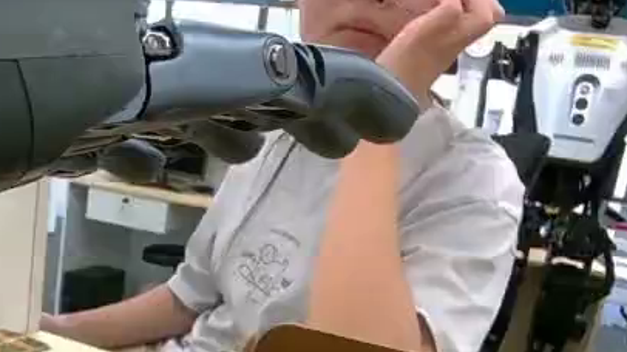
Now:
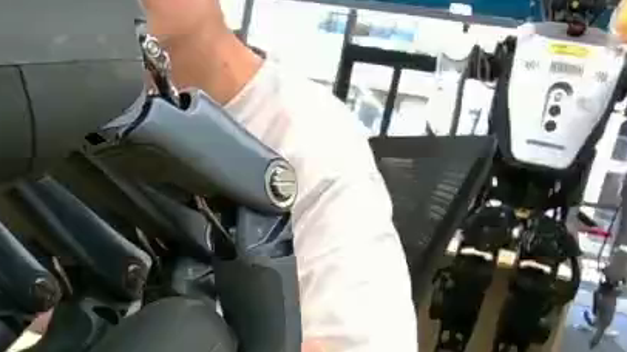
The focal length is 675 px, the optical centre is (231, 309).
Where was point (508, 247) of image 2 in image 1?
[538, 245]
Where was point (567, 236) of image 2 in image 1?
[599, 231]
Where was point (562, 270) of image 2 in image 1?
[596, 266]
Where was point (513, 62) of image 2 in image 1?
[537, 57]
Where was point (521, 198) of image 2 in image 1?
[551, 194]
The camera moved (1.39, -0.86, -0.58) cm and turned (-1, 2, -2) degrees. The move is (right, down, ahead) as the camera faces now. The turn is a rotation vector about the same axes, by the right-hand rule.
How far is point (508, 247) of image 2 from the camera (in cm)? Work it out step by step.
In image 1: (538, 245)
Lens distortion: small
With the camera's turn undone = (538, 245) rotated by (1, -2, 2) degrees = (513, 244)
Shift in x = 513 − 508 = 5 px, too small to triangulate
Estimated depth ≈ 189.3 cm
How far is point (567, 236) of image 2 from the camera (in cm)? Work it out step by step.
In image 1: (599, 231)
Lens distortion: small
With the camera's turn undone = (599, 231) rotated by (1, -2, 2) degrees = (572, 233)
Shift in x = 572 − 567 = 5 px, too small to triangulate
Estimated depth ≈ 184.9 cm
